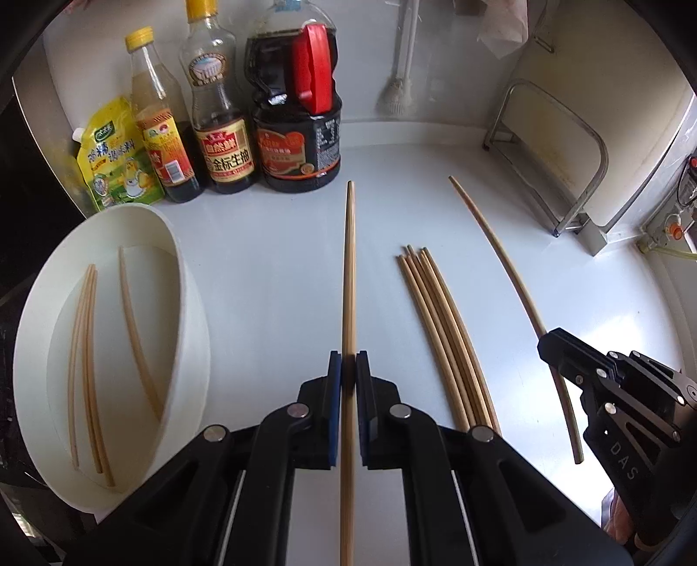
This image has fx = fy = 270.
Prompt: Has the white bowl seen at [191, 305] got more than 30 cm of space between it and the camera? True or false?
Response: False.

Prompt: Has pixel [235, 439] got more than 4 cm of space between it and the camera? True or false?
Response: True.

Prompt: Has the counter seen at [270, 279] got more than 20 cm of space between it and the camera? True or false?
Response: True.

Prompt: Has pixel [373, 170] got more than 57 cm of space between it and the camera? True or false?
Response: False.

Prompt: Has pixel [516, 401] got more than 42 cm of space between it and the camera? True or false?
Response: False.

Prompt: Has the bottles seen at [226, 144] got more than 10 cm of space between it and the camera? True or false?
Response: True.

